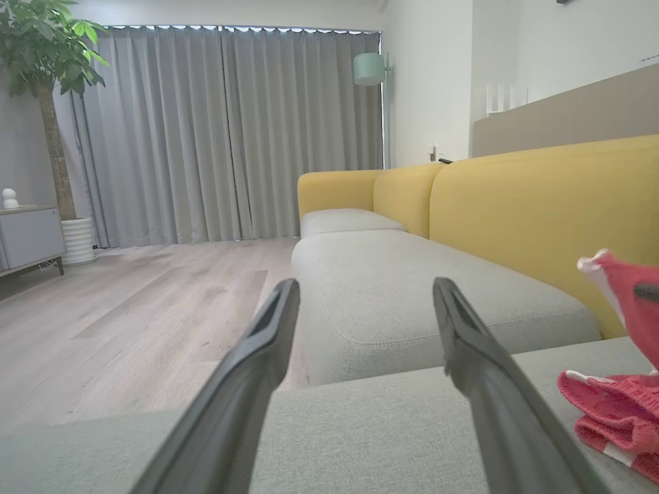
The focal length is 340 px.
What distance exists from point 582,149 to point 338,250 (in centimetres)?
73.8

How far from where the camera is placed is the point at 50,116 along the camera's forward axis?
8.849ft

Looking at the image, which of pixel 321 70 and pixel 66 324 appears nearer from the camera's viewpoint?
pixel 66 324

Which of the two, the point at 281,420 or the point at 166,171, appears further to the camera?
the point at 166,171

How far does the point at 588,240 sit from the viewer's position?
0.689 m

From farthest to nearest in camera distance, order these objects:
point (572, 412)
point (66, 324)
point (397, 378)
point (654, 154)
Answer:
point (66, 324) → point (654, 154) → point (397, 378) → point (572, 412)

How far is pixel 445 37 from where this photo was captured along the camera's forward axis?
6.554ft

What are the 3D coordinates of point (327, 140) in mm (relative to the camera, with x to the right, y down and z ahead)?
(-9, -1122, 3610)

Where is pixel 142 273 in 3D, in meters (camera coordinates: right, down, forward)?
(-1.291, 0.186, 2.449)

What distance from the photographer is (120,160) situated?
3.431 m

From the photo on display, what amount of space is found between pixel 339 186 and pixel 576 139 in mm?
1933

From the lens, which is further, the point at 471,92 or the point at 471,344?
the point at 471,92

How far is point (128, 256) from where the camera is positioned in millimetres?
3046

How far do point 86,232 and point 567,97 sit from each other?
328.7cm

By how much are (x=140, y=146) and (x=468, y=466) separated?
3894mm

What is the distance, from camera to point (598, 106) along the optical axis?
98.9cm

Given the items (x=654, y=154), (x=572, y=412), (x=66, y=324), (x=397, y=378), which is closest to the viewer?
(x=572, y=412)

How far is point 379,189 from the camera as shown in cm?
261.1

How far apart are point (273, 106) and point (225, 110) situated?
468 mm

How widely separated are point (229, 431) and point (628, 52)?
5.554ft

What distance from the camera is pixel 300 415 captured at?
33.1cm

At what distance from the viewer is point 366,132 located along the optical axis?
3640 mm

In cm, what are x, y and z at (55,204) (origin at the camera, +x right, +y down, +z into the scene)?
(-221.9, -34.7, 291.2)
